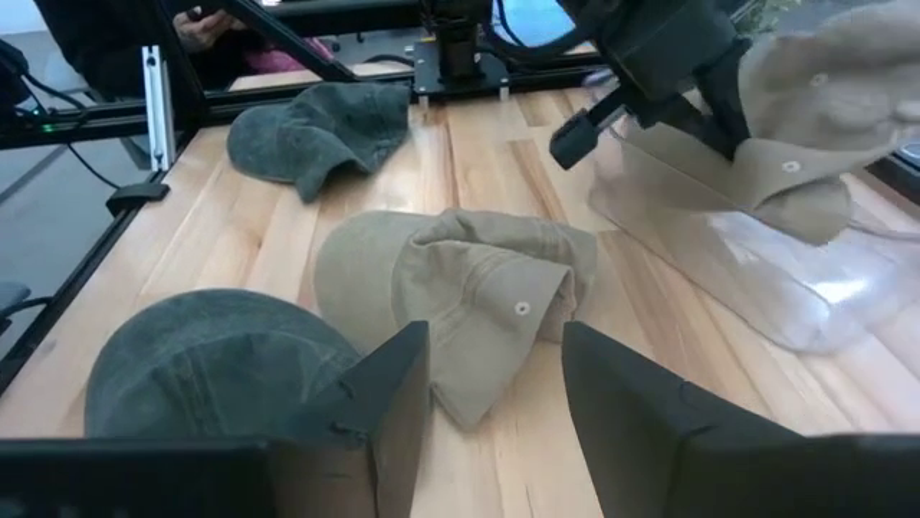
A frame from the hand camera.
how far is the tan hat at (480, 272) in front of gripper along the direction its pointing
Measure in metres. Roughly is fine. approximately 0.17 meters
What forward advance puts the fingertips level with the grey hat at (327, 134) (metres)? Roughly is fine. approximately 0.38 meters
What side-to-side motion aligns the claw with the grey hat at (327, 134) (metres)? Roughly is fine. left by 0.14 meters
